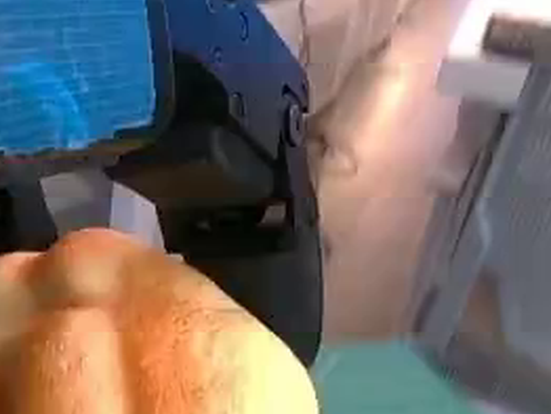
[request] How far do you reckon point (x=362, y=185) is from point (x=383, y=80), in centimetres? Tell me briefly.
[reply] Around 98.2 centimetres.
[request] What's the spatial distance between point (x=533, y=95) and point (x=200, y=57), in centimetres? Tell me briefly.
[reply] ~89.5 centimetres
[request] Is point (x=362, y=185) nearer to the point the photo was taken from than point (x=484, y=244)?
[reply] No
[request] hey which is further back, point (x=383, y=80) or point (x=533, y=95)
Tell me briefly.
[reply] That would be point (x=383, y=80).
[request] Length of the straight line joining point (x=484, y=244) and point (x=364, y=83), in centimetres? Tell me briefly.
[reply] Best guess: 212.6 centimetres.
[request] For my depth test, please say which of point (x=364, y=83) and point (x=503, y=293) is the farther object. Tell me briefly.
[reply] Looks like point (x=364, y=83).
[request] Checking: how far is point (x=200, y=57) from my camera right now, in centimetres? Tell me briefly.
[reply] Its depth is about 11.1 centimetres.
